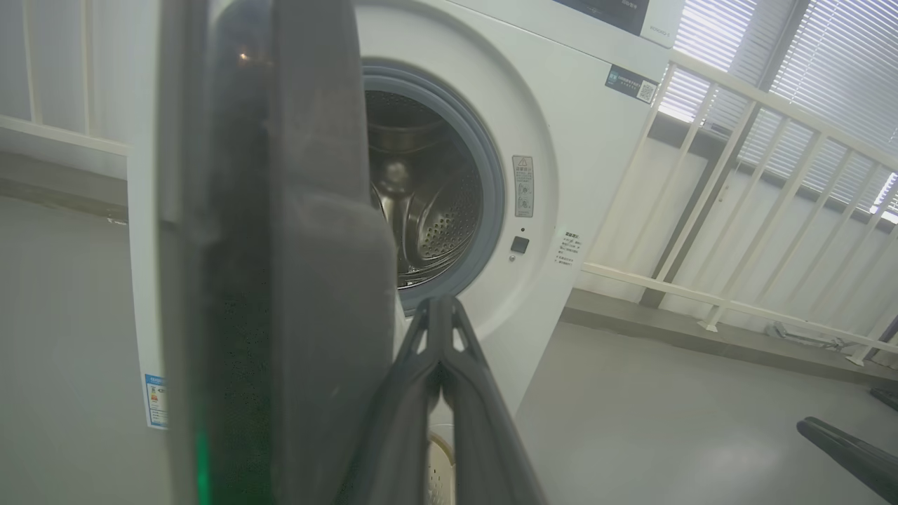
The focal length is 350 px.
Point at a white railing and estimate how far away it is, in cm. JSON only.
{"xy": [721, 299], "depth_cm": 162.2}
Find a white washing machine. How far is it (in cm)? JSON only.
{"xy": [509, 81], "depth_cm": 40.9}
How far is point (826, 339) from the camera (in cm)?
182.0
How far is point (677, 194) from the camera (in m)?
1.478
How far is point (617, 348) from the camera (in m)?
1.362
